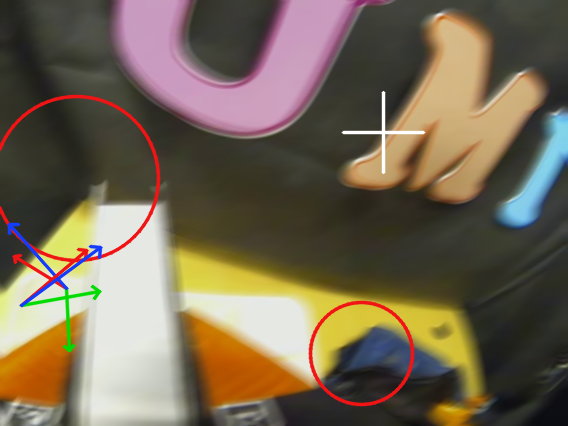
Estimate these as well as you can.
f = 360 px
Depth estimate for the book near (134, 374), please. 9.7 cm, roughly.
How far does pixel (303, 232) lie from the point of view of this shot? 61.7 cm, roughly.
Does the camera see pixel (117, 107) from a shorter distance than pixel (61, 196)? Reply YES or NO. YES
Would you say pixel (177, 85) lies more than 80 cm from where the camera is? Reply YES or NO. NO
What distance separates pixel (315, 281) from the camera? Its depth is about 75.3 cm.
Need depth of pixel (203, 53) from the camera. Its depth is about 36.4 cm.
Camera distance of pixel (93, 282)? Roughly 12.2 cm.
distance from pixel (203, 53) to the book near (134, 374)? About 38.5 cm.
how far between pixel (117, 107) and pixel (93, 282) Around 39.4 cm, point to point.
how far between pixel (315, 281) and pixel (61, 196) It comes to 55.9 cm.
